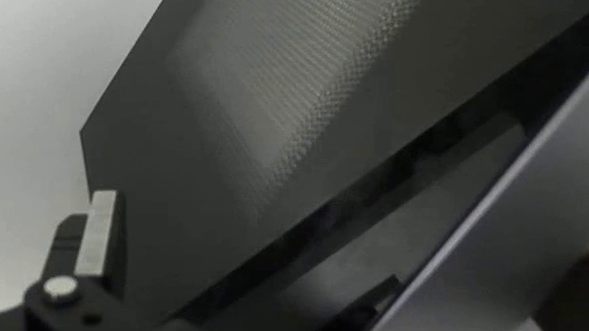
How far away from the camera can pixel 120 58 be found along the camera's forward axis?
0.350 metres

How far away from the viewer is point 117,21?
341mm

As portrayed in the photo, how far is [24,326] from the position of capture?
4.32 inches

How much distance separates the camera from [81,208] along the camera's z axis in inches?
14.98

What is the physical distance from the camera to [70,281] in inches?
4.38

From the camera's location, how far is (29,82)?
340 millimetres

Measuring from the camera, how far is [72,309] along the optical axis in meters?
0.107

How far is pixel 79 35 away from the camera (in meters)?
0.337

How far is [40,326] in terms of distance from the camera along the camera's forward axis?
0.106 metres
